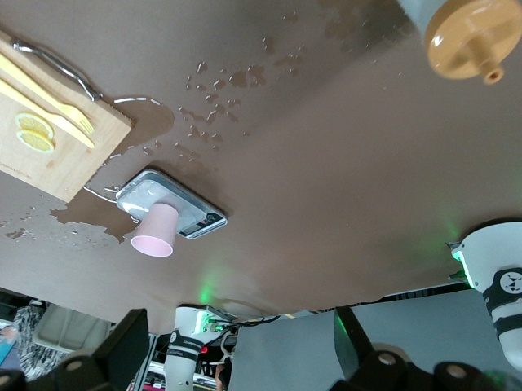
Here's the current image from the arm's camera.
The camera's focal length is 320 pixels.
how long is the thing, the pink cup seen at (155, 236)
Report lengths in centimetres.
~9.9 centimeters
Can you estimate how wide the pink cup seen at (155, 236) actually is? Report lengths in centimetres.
~6.5 centimeters
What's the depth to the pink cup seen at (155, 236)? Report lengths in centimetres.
~55.1 centimeters
